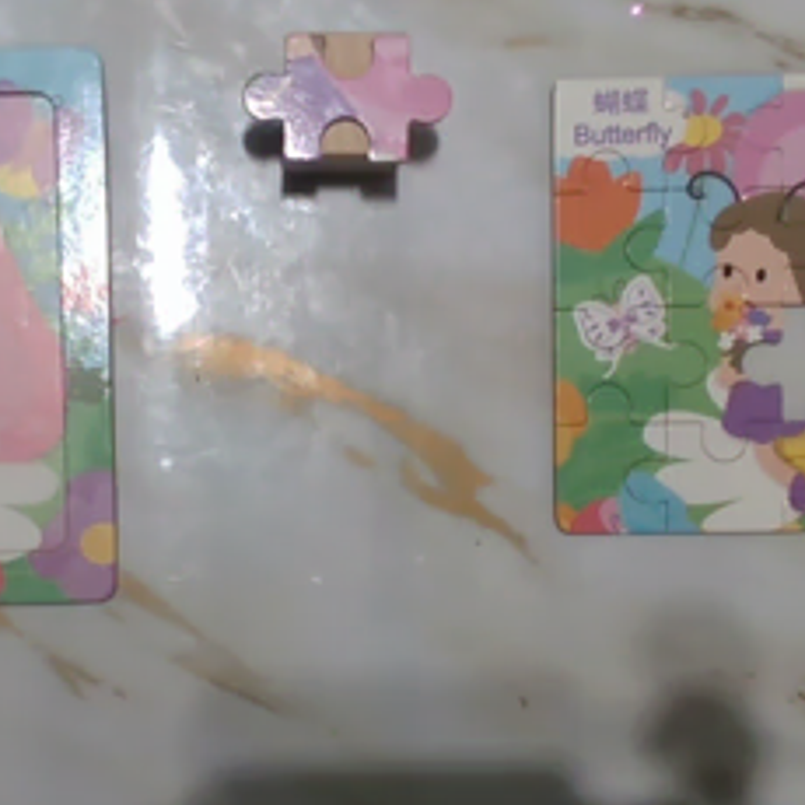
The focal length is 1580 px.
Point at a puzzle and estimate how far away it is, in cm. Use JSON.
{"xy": [785, 215], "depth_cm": 42.2}
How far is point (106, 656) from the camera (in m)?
0.427
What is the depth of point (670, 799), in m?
0.428
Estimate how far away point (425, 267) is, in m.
0.425
